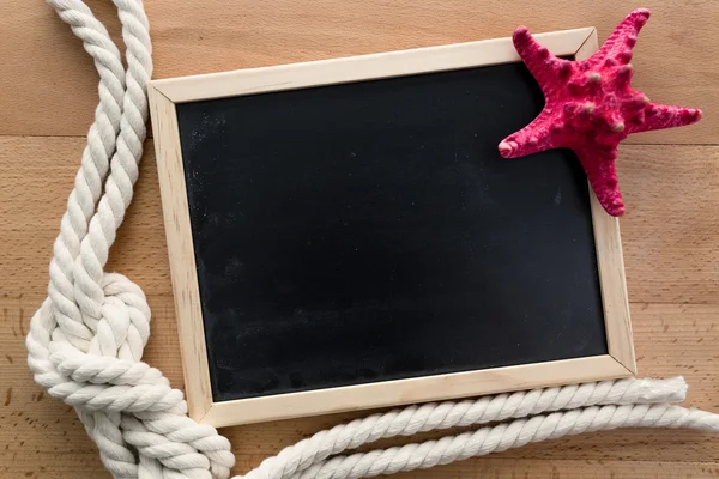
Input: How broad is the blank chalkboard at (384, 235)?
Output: Something like 8.6 inches.
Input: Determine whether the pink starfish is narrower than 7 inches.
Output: yep
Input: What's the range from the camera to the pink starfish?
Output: Maybe 17.2 inches.
